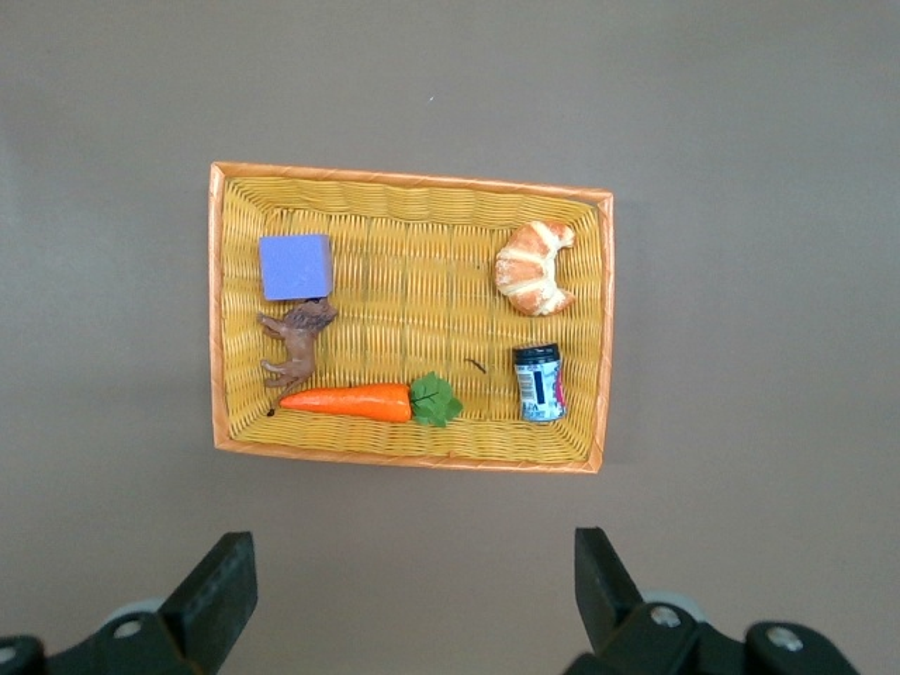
The yellow tray @ column 225, row 324 is positioned to the gripper's left.
From the hand camera's perspective, the yellow tray @ column 225, row 324 is offset from the gripper centerline by 33 mm up.
The along-axis distance from the fingertips to the yellow tray @ column 225, row 324 works out to 369 mm.
